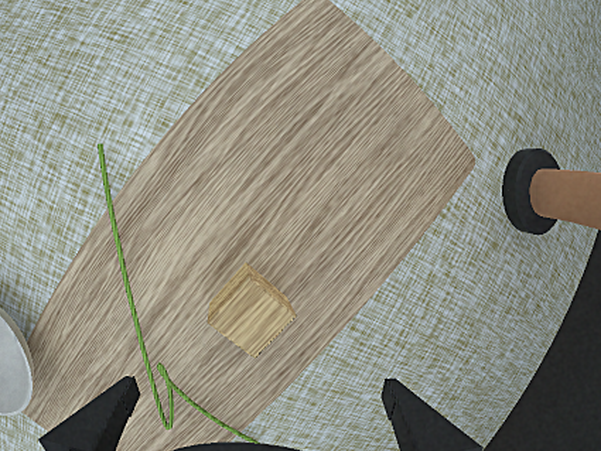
Operator: The block at (251, 311) — how far ahead of the fingertips along the approach axis?
Options: 19 centimetres | 9 centimetres | 4 centimetres
Robot: 9 centimetres
Operator: How far should you strafe to line up with the block at (251, 311)? A rough figure will do.
Robot: Left by 1 centimetre.
Operator: Robot, how far forward along the approach axis is the spot at (440, 10) from your fingertips?
Options: 20 centimetres | 6 centimetres | 10 centimetres | 38 centimetres
Robot: 20 centimetres
Operator: Check whether the spot at (16, 253) sits less than 10 centimetres away from the jaw tips.
Options: No | Yes
Robot: No
Operator: So is the spot at (440, 10) left of the fingers, or right of them?
Options: right | left
Robot: right
